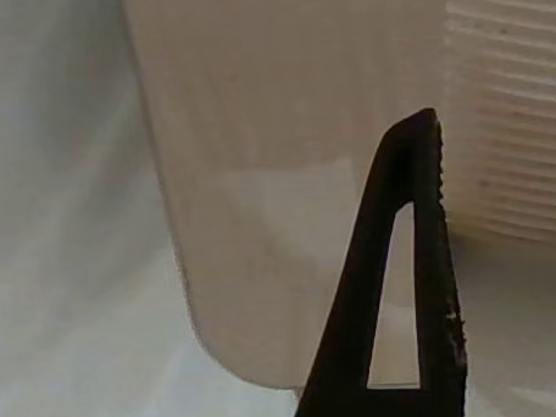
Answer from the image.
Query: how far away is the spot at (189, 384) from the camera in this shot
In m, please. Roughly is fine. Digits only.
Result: 0.28
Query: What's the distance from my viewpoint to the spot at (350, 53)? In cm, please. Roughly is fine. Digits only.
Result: 16
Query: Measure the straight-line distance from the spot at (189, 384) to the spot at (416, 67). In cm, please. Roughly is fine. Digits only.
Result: 16
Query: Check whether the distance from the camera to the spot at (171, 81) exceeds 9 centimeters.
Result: Yes.
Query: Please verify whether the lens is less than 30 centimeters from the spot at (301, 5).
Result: Yes.
